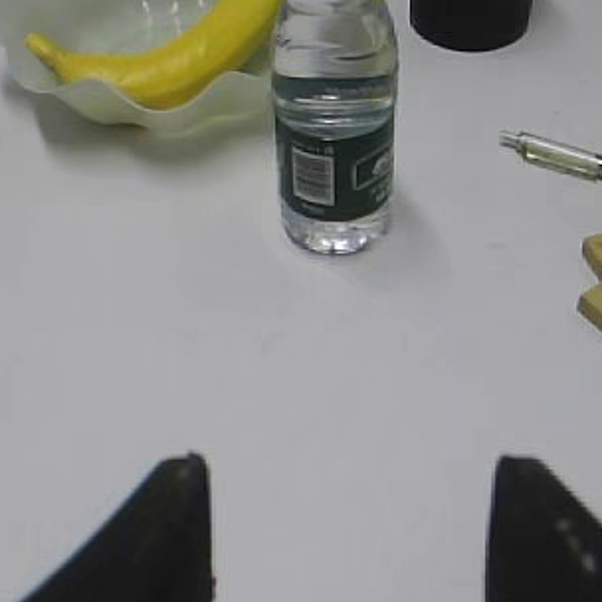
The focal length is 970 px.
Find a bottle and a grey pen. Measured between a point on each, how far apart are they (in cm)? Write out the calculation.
Bottle: pixel (335, 54), depth ≈ 41.4 cm
Grey pen: pixel (559, 157), depth ≈ 53.8 cm
Offset in the image plane ≈ 12.8 cm
Depth offset = 53.8 − 41.4 = 12.4 cm
Distance = √(offset in the image plane² + depth offset²) = √(12.8² + 12.4²) = 17.8 cm
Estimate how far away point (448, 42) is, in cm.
62.0
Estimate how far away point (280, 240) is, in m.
0.50
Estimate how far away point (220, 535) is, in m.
0.39
